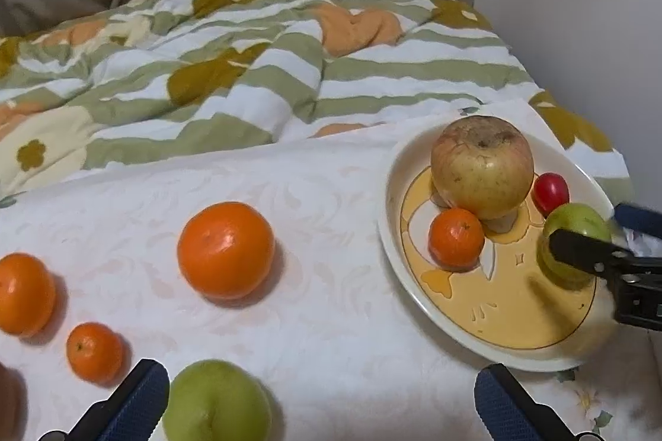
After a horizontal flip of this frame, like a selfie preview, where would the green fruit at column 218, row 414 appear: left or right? Right.
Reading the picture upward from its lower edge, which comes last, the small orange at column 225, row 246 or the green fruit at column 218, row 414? The small orange.
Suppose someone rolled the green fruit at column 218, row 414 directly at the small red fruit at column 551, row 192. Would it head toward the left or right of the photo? Right.
